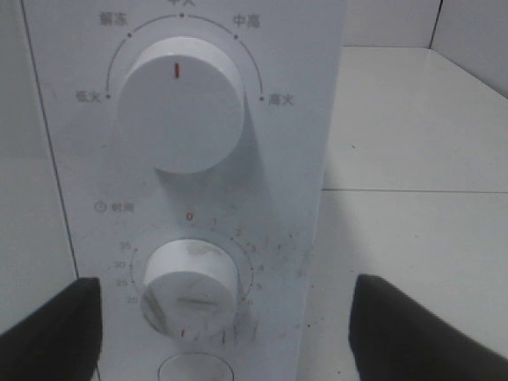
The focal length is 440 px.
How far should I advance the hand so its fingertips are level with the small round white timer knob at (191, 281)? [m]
0.033 metres
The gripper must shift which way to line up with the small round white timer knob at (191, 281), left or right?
left
